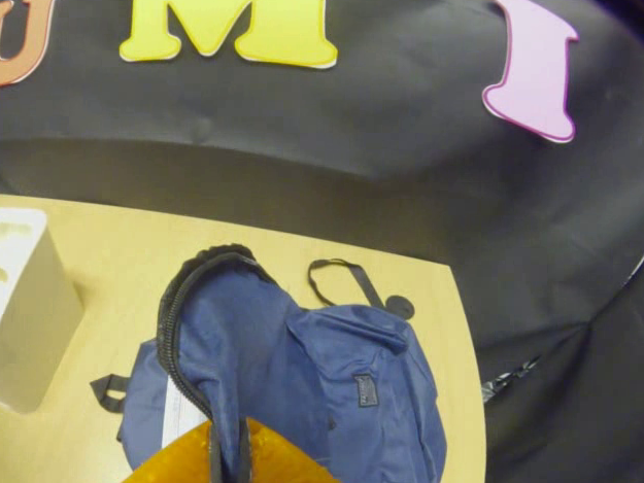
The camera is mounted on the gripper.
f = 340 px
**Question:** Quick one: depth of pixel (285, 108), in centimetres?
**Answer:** 53.4 cm

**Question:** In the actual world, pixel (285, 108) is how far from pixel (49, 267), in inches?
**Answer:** 17.7 in

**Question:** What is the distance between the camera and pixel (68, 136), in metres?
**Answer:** 0.567 m

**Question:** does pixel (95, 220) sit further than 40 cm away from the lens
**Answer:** Yes

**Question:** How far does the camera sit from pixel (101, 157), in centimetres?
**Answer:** 60.5 cm

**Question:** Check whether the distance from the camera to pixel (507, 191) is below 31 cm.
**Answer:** No

